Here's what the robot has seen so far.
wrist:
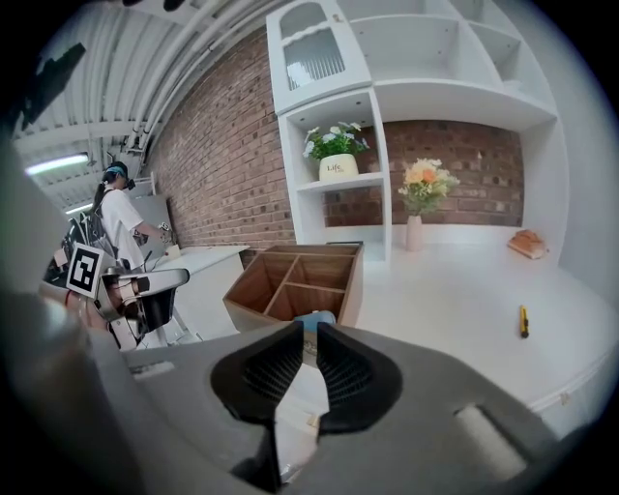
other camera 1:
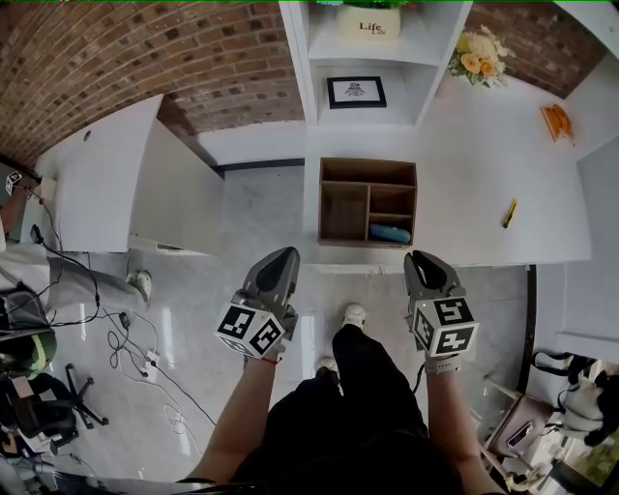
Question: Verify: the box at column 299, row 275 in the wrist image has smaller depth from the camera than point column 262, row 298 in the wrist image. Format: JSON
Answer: {"answer": true}

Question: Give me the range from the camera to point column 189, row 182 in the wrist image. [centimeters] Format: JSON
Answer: {"answer_cm": 114.0}

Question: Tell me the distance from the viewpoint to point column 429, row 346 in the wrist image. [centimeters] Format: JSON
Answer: {"answer_cm": 15.3}

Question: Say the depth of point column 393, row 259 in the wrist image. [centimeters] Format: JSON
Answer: {"answer_cm": 42.9}

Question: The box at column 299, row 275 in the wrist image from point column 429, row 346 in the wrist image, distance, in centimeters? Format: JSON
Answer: {"answer_cm": 23.1}

